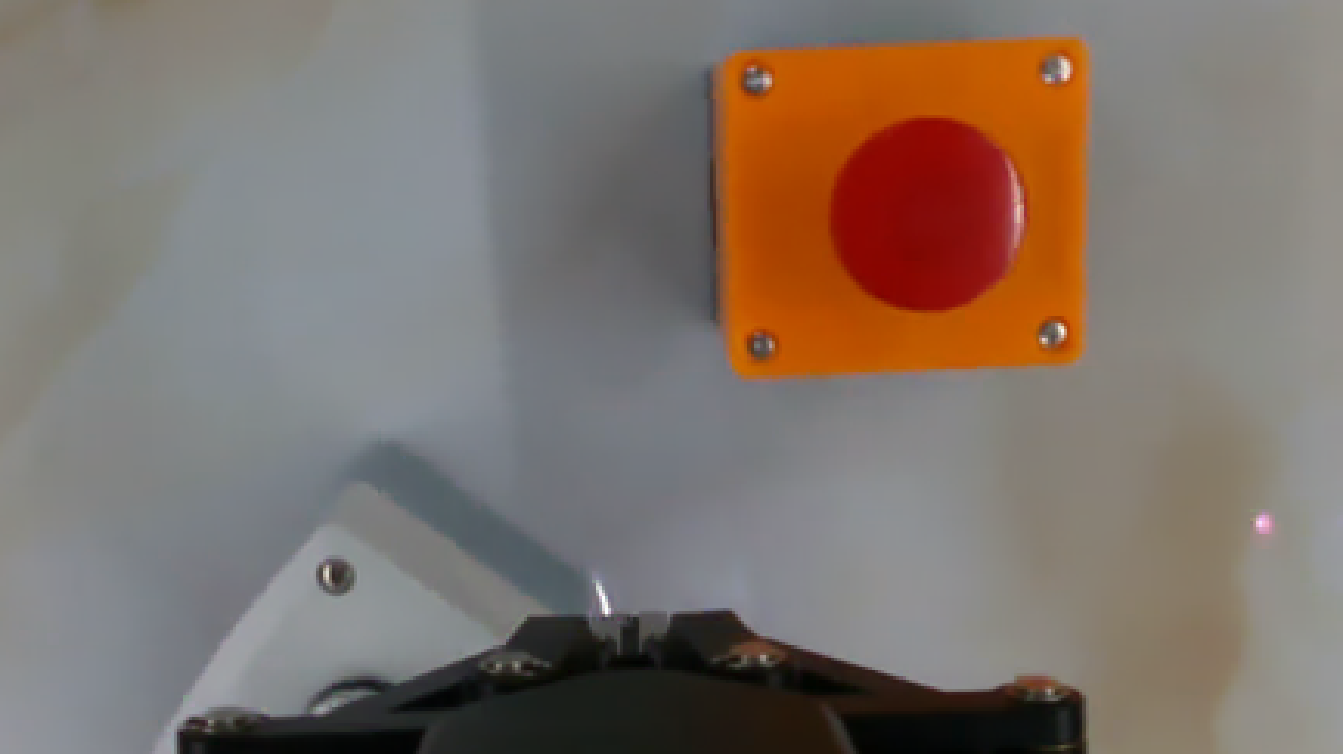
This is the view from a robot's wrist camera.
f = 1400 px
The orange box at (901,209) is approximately 7.9 cm in width.
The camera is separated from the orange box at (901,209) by 28.5 cm.
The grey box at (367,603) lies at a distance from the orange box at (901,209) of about 14.2 cm.
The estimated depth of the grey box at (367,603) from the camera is 30.5 cm.
